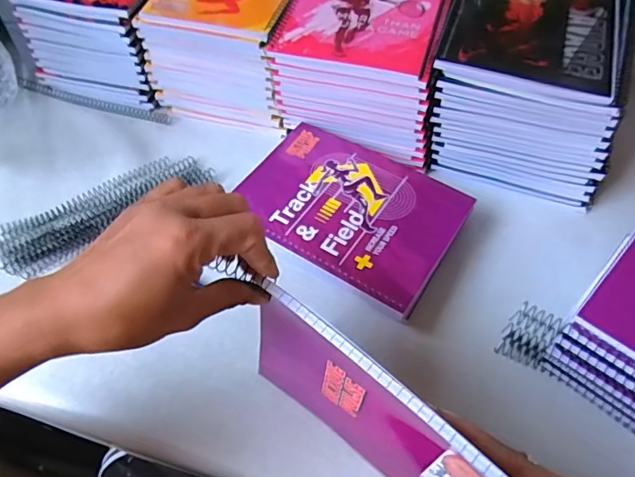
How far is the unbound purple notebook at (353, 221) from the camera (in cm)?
43.3
